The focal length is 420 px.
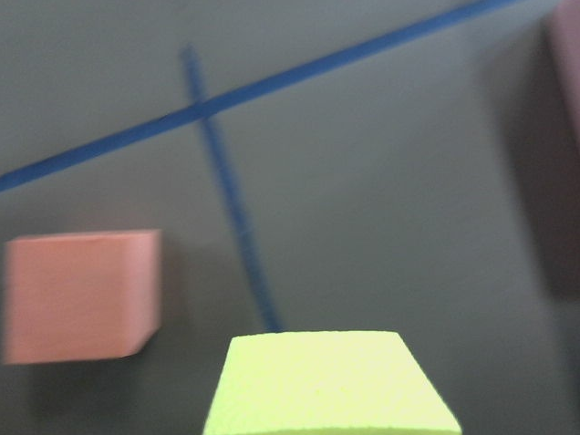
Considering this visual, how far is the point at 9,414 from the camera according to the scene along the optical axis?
0.859 ft

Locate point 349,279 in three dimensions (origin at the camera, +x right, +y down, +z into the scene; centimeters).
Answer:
(3.9, 4.1, 28.0)

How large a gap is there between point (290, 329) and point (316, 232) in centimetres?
6.6

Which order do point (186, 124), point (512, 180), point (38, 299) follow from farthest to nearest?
point (512, 180) > point (186, 124) > point (38, 299)

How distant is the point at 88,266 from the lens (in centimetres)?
20.7

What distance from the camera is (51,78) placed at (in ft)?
0.85

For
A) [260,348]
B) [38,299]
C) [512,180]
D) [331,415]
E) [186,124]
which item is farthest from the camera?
[512,180]

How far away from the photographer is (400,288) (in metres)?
0.28

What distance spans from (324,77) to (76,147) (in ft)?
0.53

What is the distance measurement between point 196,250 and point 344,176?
0.350 feet

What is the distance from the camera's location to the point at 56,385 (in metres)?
0.26

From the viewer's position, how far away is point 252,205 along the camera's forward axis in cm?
27.2

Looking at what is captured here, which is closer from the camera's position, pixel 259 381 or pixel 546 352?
pixel 259 381

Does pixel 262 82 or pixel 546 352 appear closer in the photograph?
pixel 262 82

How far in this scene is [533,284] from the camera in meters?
0.29

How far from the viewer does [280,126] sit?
0.27m

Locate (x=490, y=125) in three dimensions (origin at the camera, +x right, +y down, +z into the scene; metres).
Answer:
(0.135, -0.062, 0.286)

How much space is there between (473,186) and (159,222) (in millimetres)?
209

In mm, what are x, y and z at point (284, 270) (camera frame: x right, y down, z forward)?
(-4, 34, 275)

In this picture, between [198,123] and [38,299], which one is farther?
[198,123]

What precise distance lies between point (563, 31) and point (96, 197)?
12.87 inches

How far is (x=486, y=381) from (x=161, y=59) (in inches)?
11.91

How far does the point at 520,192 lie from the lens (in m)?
0.29
